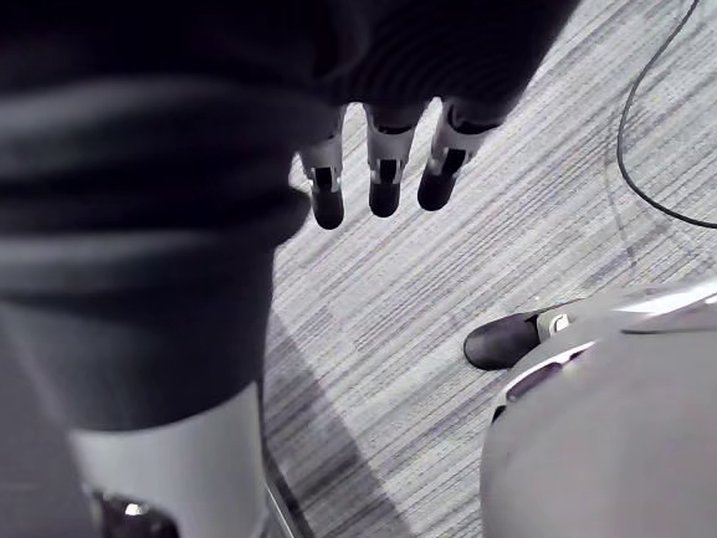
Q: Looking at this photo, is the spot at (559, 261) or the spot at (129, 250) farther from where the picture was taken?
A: spot at (559, 261)
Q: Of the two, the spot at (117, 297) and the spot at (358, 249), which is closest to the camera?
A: spot at (117, 297)
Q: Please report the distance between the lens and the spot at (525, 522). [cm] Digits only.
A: 12.2
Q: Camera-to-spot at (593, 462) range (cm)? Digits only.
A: 12.1
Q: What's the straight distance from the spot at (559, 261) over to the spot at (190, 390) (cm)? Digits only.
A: 58.8
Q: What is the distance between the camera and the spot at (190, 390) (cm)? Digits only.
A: 7.9
